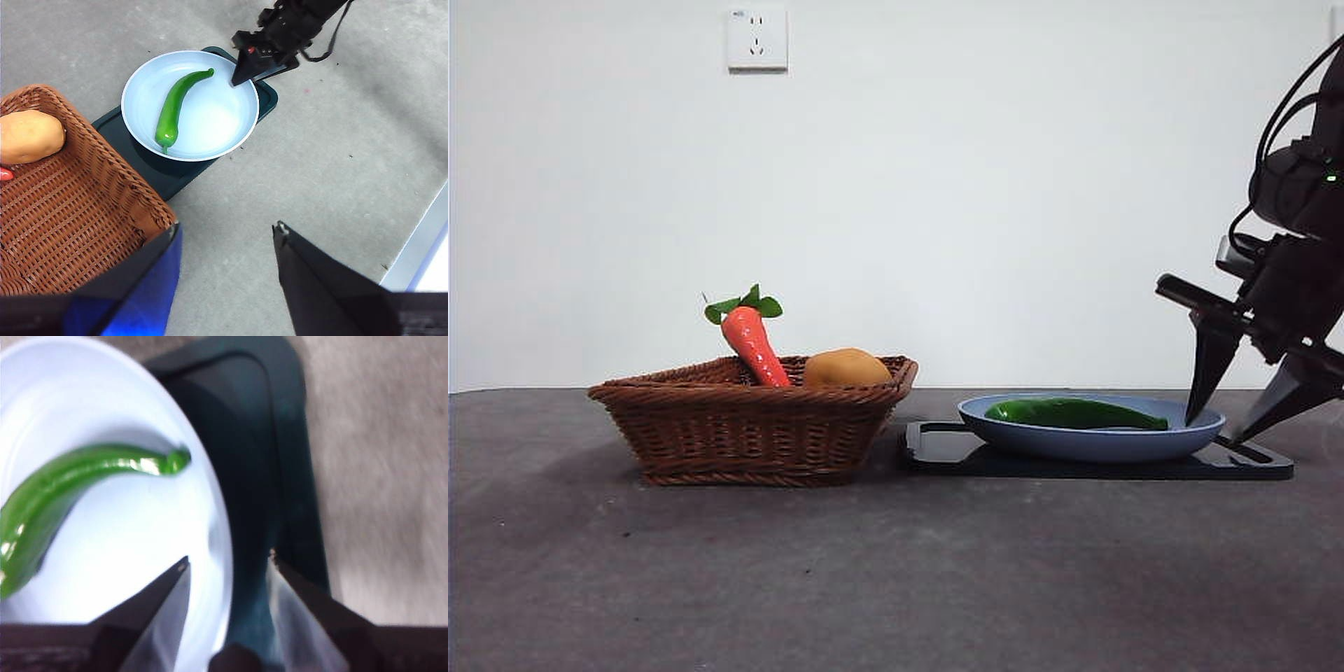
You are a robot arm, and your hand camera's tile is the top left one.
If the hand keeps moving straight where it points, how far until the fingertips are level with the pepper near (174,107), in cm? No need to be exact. ~34 centimeters
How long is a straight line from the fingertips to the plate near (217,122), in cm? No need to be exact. ~37 centimeters
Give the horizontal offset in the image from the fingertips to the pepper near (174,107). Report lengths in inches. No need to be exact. 3 inches to the left
